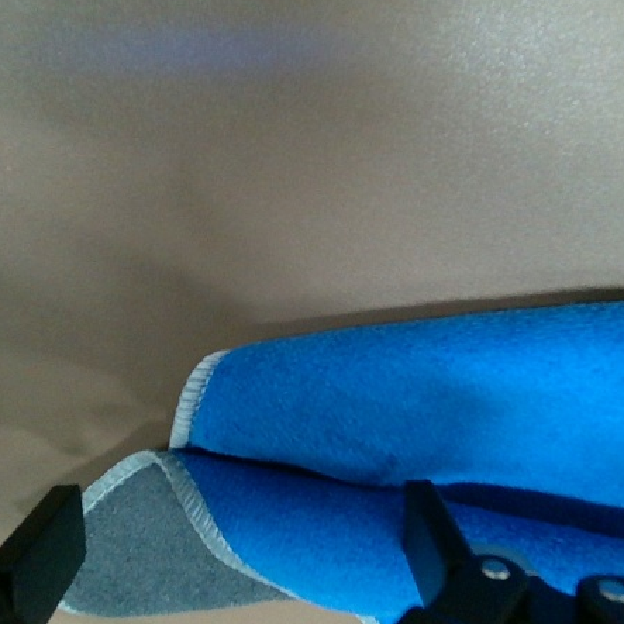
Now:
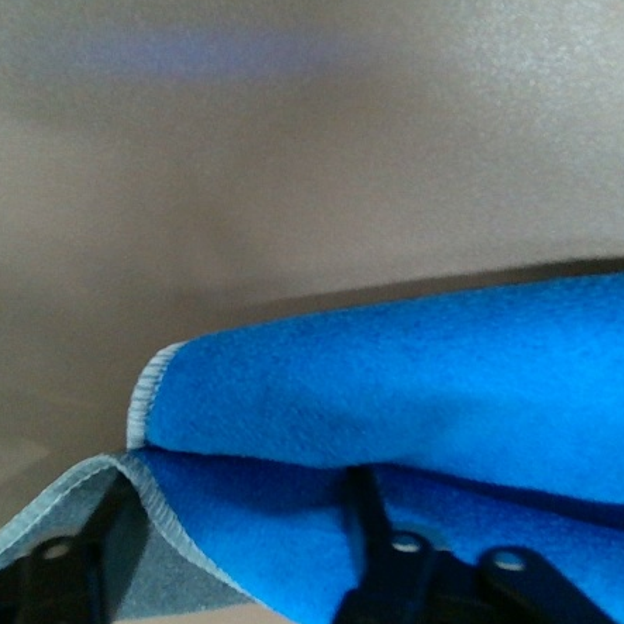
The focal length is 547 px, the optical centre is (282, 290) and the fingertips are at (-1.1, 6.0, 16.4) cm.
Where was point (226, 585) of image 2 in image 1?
[254, 582]
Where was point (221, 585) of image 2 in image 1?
[250, 583]
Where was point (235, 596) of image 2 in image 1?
[263, 593]
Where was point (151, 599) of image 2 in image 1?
[183, 595]
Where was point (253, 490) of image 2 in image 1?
[283, 492]
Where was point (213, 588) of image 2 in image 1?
[242, 586]
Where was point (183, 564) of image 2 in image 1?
[215, 563]
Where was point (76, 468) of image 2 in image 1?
[120, 465]
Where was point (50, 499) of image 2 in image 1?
[94, 495]
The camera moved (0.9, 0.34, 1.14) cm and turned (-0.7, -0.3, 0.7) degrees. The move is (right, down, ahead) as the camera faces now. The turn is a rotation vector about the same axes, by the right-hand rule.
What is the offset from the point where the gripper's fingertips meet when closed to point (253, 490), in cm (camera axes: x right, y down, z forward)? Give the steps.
Match in image 1: (283, 492)
Lens distortion: small
Corrected for the turn = (283, 492) rotated by (0.7, 0.3, -0.7) degrees = (288, 484)
Disparity in x = 288 - 253 = 35 px
Pixels from centre = 288 - 282 = 6 px
Depth = (focal length · move right - pixels from centre · move ahead) / disparity = (547 · 0.9 - 6 · 1.14) / 35 = (492.3 - 6.84) / 35 = 485.46 / 35 = 13.9 cm
Right of the camera = (x - centre x) · depth / focal length = (253 - 282) · 13.9 / 547 = -0.7 cm
Down from the camera = (y - centre y) · depth / focal length = (490 - 290) · 13.9 / 547 = 5.1 cm
From the fingertips = (right, down, depth) - fingertips = (-0.7, 5.1, 13.9) - (-1.1, 6.0, 16.4) = (0.4, -0.9, -2.5) cm
Would closing now pinch that exact spot? maybe
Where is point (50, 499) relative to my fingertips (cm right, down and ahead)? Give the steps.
Match in image 1: (94, 495)
Lens distortion: small
Corrected for the turn = (94, 495) rotated by (0.7, 0.3, -0.7) degrees = (100, 489)
Disparity in x = 100 - 50 = 50 px
Pixels from centre = 100 - 282 = -182 px
Depth = (focal length · move right - pixels from centre · move ahead) / disparity = (547 · 0.9 - (-182) · 1.14) / 50 = (492.3 - (-207.48)) / 50 = 699.78 / 50 = 14.0 cm
Right of the camera = (x - centre x) · depth / focal length = (50 - 282) · 14.0 / 547 = -5.9 cm
Down from the camera = (y - centre y) · depth / focal length = (499 - 290) · 14.0 / 547 = 5.3 cm
From the fingertips = (right, down, depth) - fingertips = (-5.9, 5.3, 14.0) - (-1.1, 6.0, 16.4) = (-4.8, -0.7, -2.4) cm
Would closing now pinch that exact spot? maybe
